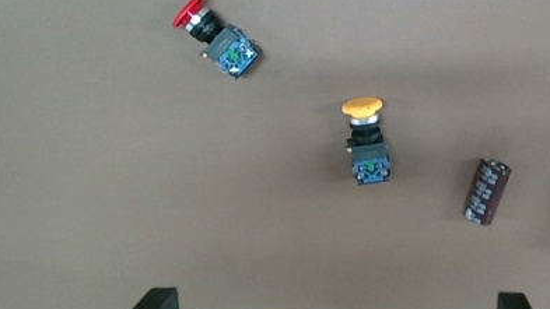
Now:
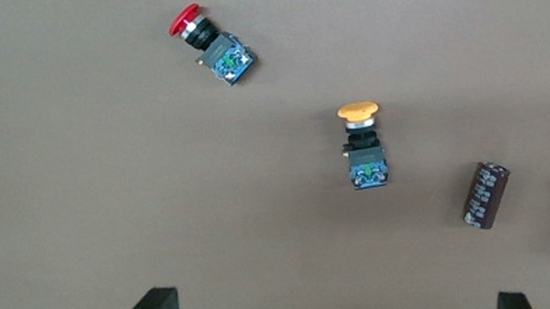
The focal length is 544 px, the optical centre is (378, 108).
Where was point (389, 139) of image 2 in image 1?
[393, 134]
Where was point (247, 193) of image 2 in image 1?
[249, 185]
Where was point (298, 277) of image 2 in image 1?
[299, 267]
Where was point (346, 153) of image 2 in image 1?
[349, 148]
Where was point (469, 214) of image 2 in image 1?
[470, 210]
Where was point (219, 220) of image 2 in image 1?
[221, 210]
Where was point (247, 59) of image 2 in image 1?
[251, 53]
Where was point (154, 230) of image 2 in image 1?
[156, 218]
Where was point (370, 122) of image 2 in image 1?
[374, 119]
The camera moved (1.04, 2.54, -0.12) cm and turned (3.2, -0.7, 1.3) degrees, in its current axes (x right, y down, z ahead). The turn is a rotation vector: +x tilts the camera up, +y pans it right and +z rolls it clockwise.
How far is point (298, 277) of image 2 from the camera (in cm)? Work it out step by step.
In image 1: (299, 267)
Lens distortion: small
With the camera's turn undone = (299, 267) rotated by (-3.2, 0.7, -1.3) degrees = (308, 302)
Disparity in y = 302 - 277 = 25 px
Pixels from centre = 302 - 108 = 194 px
Depth = (focal length × move down - pixels from centre × move ahead) / disparity = (544 × 2.54 - 194 × (-0.12)) / 25 = (1381.76 - (-23.28)) / 25 = 1405.04 / 25 = 56.2 cm
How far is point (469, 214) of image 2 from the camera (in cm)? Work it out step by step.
In image 1: (470, 210)
Lens distortion: small
With the camera's turn undone = (470, 210) rotated by (-3.2, 0.7, -1.3) degrees = (481, 240)
Disparity in y = 240 - 214 = 26 px
Pixels from centre = 240 - 108 = 132 px
Depth = (focal length × move down - pixels from centre × move ahead) / disparity = (544 × 2.54 - 132 × (-0.12)) / 26 = (1381.76 - (-15.84)) / 26 = 1397.6 / 26 = 53.8 cm
